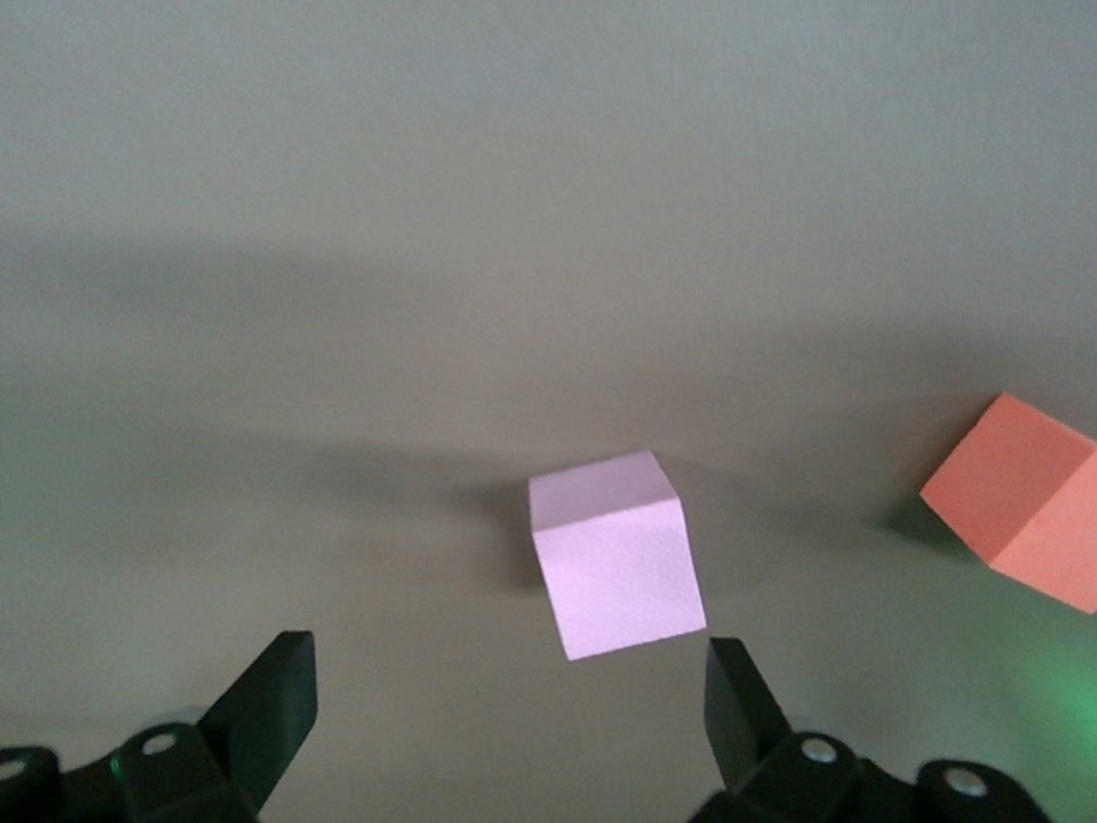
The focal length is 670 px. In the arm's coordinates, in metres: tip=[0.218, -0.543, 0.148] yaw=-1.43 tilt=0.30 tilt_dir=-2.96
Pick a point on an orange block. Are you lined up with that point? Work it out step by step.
Orange block: pixel (1025, 503)
Where the gripper would land: (525, 428)
Gap right in the picture: about 0.206 m
Gap up in the picture: about -0.019 m
Picture right, in the arm's axes = (cos(yaw), sin(yaw)) = (cos(-1.43), sin(-1.43)) = (0.140, -0.990)
Picture up, in the arm's axes = (-sin(yaw), cos(yaw)) = (0.990, 0.140)
Move = gap right * picture right + gap up * picture up = 0.206 * (0.140, -0.990) + (-0.019) * (0.990, 0.140) = (0.010, -0.207) m
Target = tip + move = (0.218, -0.543) + (0.010, -0.207) = (0.228, -0.750) m
Length of the move = sqrt(0.010^2 + (-0.207)^2) = 0.207 m
Lined up (within 0.02 m)? 0.207 >= 0.02, so no
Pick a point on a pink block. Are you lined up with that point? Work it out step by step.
Pink block: pixel (617, 552)
Where the gripper would land: (525, 428)
Gap right in the picture: about 0.036 m
Gap up in the picture: about -0.025 m
Picture right, in the arm's axes = (cos(yaw), sin(yaw)) = (cos(-1.43), sin(-1.43)) = (0.140, -0.990)
Picture up, in the arm's axes = (-sin(yaw), cos(yaw)) = (0.990, 0.140)
Move = gap right * picture right + gap up * picture up = 0.036 * (0.140, -0.990) + (-0.025) * (0.990, 0.140) = (-0.020, -0.039) m
Target = tip + move = (0.218, -0.543) + (-0.020, -0.039) = (0.198, -0.582) m
Length of the move = sqrt((-0.020)^2 + (-0.039)^2) = 0.044 m
Lined up (within 0.02 m)? 0.044 >= 0.02, so no
